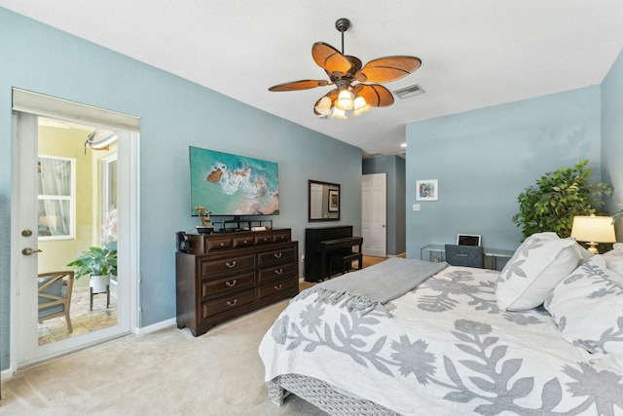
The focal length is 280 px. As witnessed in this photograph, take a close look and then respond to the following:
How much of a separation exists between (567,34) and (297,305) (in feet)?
9.83

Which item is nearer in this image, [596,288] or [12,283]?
[596,288]

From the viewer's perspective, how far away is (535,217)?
304 cm

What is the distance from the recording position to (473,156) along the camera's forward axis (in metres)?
4.02

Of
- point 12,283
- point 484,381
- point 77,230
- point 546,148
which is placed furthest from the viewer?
point 546,148

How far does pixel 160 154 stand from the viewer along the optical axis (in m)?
2.86

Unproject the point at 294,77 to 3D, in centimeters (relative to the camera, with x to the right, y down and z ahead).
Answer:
(-18, -139, 294)

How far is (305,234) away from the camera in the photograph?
471cm

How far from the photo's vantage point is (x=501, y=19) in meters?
2.08

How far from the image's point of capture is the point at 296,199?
4.54 meters

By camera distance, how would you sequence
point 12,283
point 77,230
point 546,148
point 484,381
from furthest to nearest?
point 546,148 > point 77,230 > point 12,283 > point 484,381

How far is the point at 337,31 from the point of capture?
7.23ft

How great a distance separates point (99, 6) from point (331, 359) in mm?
2813

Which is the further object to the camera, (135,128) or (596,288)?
(135,128)

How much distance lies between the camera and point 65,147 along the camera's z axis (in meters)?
2.41

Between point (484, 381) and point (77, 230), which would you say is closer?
point (484, 381)

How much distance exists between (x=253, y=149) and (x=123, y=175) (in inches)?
63.1

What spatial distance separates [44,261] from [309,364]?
2.37 meters

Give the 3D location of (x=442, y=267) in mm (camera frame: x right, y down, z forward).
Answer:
(1179, 535, 2486)

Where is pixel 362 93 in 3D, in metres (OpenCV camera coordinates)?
(0.44, -0.99, 2.38)

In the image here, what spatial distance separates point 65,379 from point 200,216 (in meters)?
1.63

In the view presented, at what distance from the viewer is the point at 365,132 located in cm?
496

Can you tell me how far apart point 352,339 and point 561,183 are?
10.0 ft
